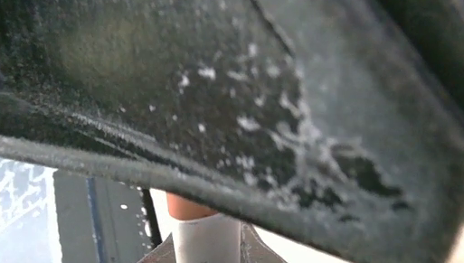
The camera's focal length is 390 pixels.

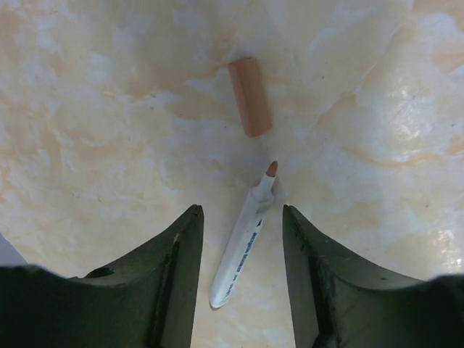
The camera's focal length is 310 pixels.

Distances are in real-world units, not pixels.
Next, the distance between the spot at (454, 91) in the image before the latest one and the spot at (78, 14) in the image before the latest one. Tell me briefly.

About 44 mm apart.

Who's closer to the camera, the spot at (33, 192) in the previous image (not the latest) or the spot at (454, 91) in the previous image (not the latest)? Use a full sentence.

The spot at (454, 91) in the previous image (not the latest) is in front.

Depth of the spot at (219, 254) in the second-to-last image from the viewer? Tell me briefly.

Its depth is about 79 mm.

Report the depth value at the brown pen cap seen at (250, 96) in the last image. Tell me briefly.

I'd say 126 mm.

